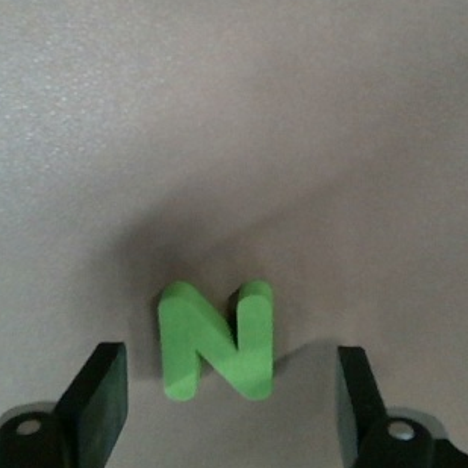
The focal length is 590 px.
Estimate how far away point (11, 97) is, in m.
0.145
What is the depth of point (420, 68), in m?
0.143
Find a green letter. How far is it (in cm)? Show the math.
Location: (196, 332)
Edge pixels: (161, 341), (272, 339)
Size in the image = sqrt((272 - 161)^2 + (341 - 339)^2) = 111 px
Real size ≈ 2.9 cm
Depth = focal length * real size / size in the image = 590 * 2.9 / 111 = 15.4 cm
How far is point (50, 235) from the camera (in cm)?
15.5
